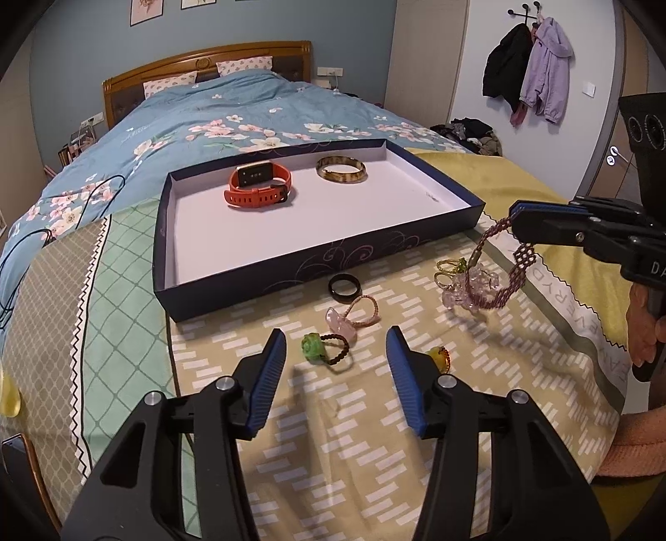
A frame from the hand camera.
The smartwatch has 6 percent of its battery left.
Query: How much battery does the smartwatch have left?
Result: 6 percent
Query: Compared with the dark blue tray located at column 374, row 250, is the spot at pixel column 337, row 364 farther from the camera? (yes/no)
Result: no
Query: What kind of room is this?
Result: A bedroom
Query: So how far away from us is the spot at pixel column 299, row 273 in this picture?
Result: roughly 0.17 m
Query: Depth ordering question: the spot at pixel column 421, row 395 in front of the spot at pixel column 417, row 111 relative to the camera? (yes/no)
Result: yes
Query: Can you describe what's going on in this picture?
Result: Two jaws of a gripper reach toward small accessories, such as hair ties and a bracelet, lying on a patterned cloth. Behind them is a shallow open box holding a smartwatch and a gold-coloured bangle, while another hand-held gripper on the right holds a reddish beaded or woven item. A bed with floral bedding and jackets hanging on a door or wall are in the background.
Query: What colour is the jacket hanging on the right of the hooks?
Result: Light purple
